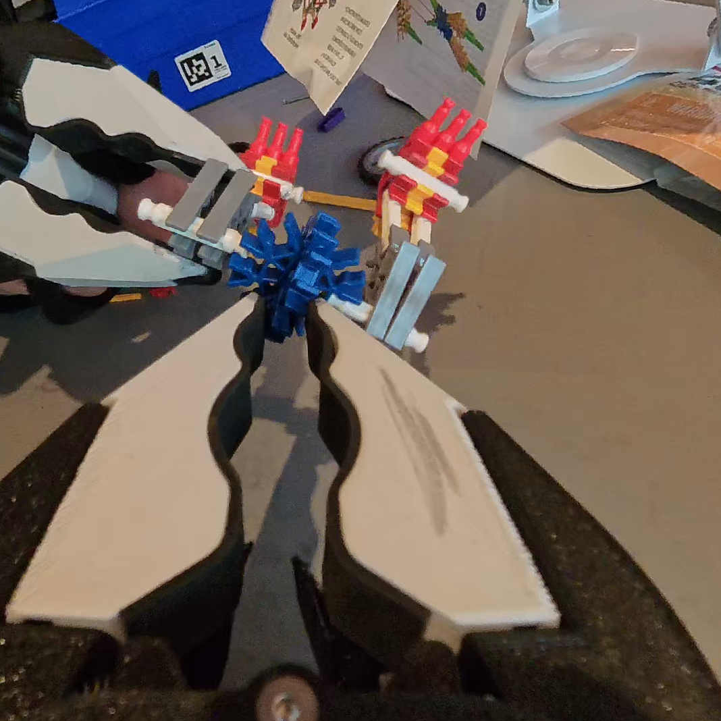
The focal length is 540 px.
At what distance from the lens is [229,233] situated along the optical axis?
0.15 metres

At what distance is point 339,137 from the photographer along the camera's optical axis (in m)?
0.38

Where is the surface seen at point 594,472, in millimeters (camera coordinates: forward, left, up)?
(191, -75, -37)

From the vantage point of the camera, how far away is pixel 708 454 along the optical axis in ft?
0.61

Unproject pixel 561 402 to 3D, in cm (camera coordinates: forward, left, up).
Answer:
(21.0, -7.1, -1.5)

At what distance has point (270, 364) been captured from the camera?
0.26 meters

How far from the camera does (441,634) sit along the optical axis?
0.07 meters

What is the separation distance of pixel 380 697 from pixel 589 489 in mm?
152

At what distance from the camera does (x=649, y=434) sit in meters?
0.20

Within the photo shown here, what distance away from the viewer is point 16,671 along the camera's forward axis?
0.05 metres

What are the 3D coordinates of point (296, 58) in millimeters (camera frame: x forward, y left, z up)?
(251, 32, 140)

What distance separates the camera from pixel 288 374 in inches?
9.76

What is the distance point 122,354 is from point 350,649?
7.63 inches

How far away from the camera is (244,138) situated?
0.42 meters
